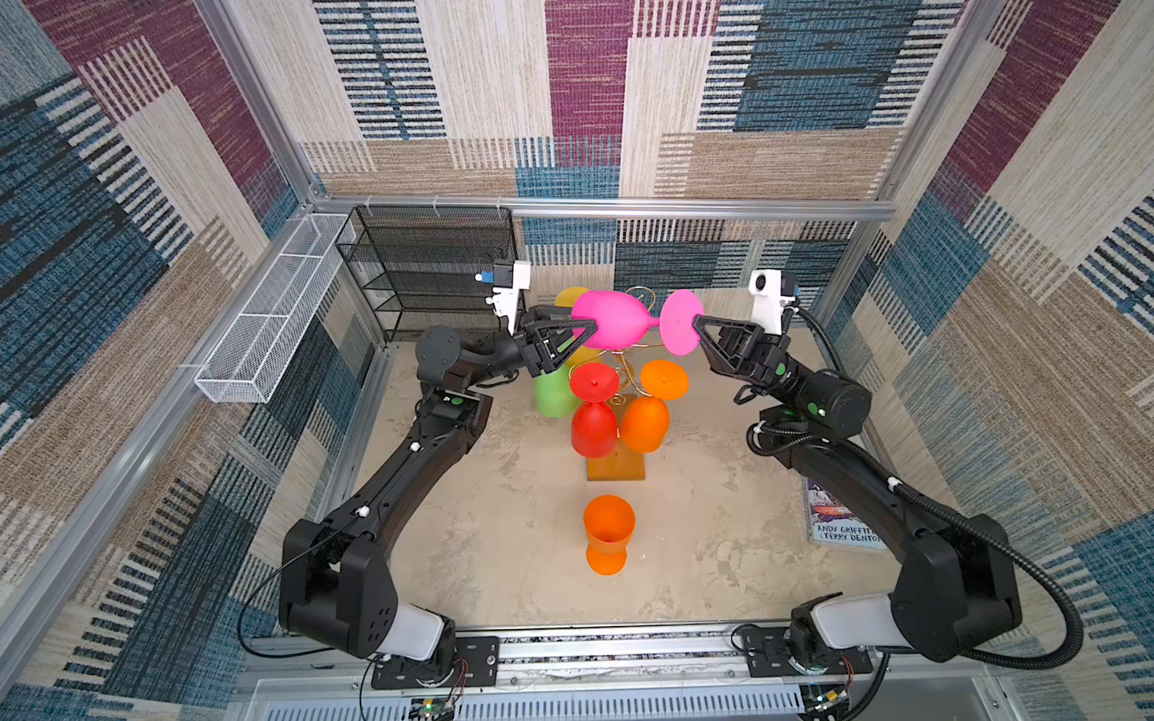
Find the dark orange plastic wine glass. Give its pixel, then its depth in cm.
(609, 522), 79.6 cm
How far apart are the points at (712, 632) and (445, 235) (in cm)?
96.7
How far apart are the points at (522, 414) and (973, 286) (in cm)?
89.0
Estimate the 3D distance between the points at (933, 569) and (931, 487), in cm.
58.8
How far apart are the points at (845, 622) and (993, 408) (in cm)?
44.4
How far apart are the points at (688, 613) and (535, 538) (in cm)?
30.9
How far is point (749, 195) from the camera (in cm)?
98.1
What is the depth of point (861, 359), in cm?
109.4
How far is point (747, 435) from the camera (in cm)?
62.8
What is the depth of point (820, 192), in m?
0.980
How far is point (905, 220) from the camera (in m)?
0.930
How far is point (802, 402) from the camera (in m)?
0.559
